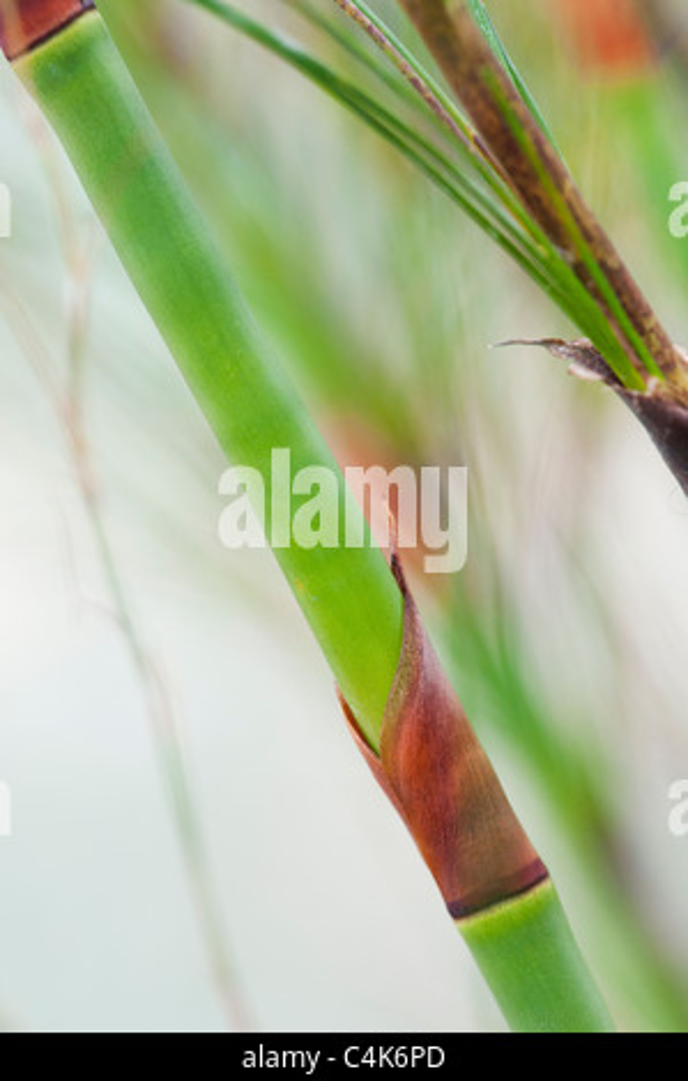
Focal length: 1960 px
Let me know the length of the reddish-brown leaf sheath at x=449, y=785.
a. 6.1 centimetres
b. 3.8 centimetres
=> b. 3.8 centimetres
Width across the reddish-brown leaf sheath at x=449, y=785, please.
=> 1.1 centimetres
